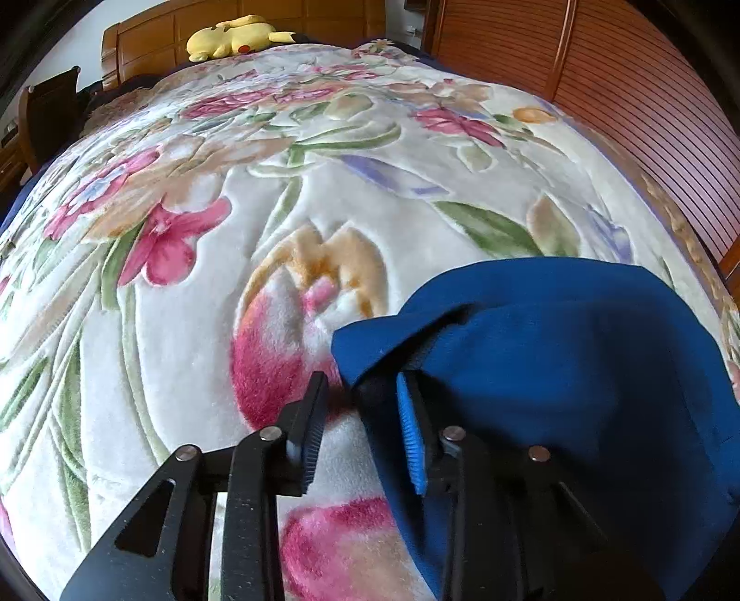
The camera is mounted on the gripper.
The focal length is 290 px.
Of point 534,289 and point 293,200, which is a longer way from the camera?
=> Point 293,200.
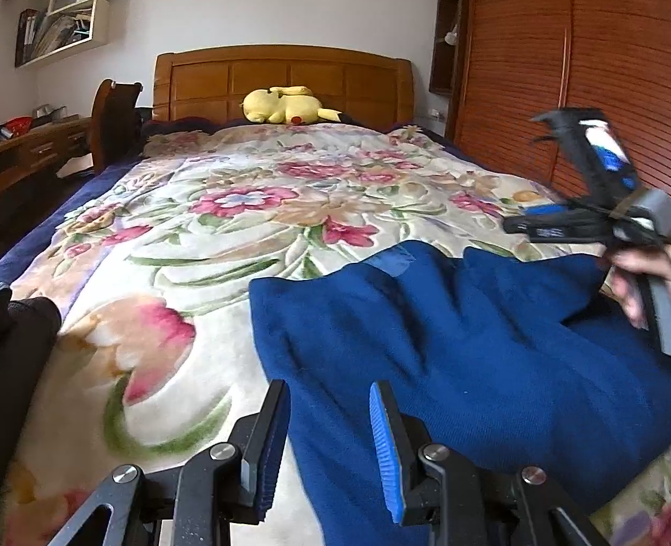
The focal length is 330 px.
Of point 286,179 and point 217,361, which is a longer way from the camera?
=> Point 286,179.
